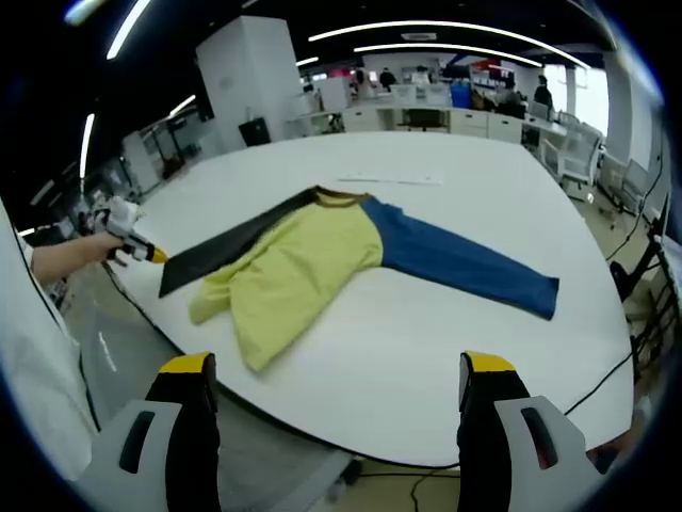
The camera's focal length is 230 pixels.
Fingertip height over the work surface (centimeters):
13
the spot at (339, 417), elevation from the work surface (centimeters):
0
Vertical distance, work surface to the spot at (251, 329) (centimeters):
2
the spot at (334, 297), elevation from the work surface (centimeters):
0
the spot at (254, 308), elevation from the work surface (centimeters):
2
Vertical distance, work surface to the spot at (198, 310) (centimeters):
2
